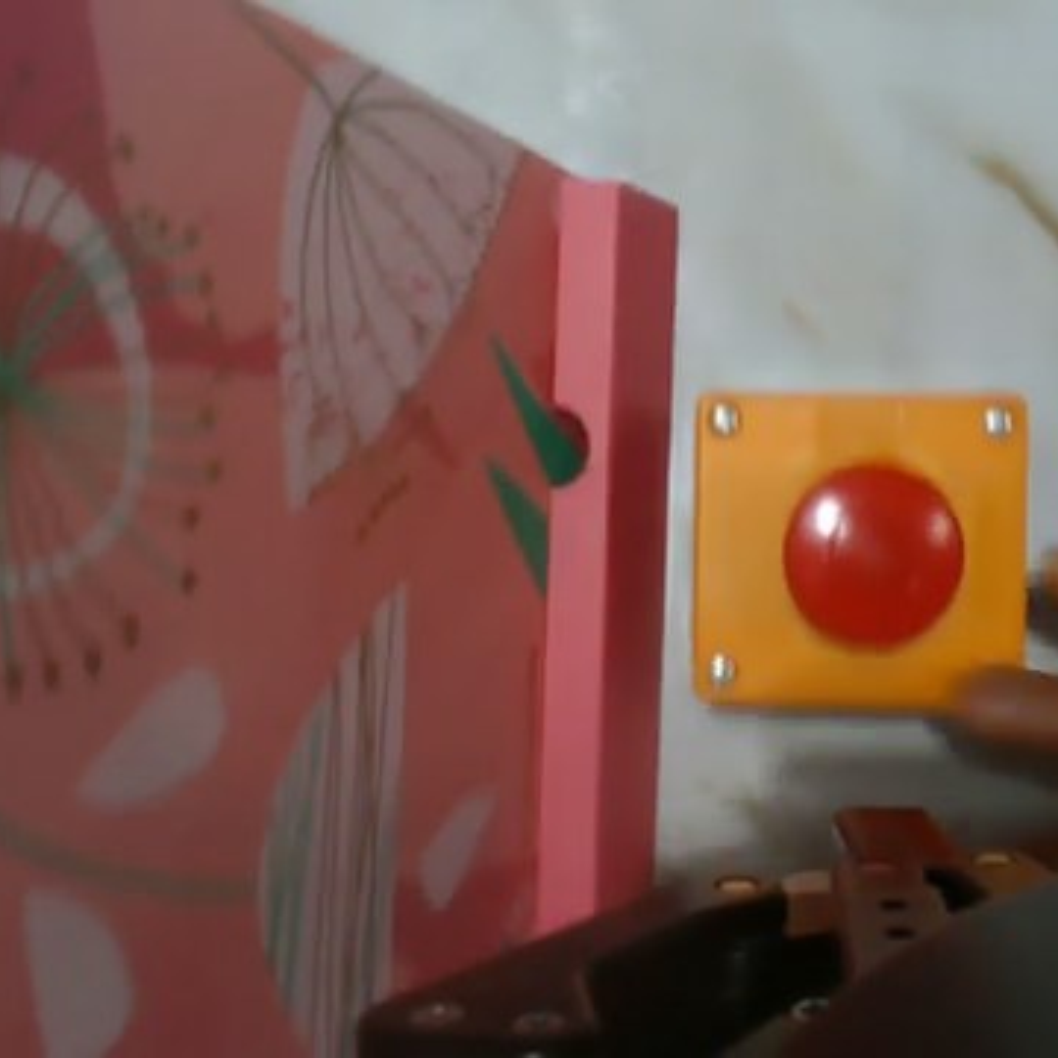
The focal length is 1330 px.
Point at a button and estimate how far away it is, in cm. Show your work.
Position in the image: (871, 539)
Edges: (874, 465), (874, 648)
Size in pixels = 648 − 465 = 183 px
True size ≈ 4.2 cm
Distance = focal length × true size / size in pixels = 1330 × 4.2 / 183 = 30.5 cm
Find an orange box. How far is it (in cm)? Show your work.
Position in the image: (780, 439)
Edges: (695, 552), (1024, 552)
Size in pixels = 1024 − 695 = 329 px
True size ≈ 7.8 cm
Distance = focal length × true size / size in pixels = 1330 × 7.8 / 329 = 31.5 cm
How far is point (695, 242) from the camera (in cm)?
37.4
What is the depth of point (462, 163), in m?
0.305
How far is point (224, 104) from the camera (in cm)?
23.5
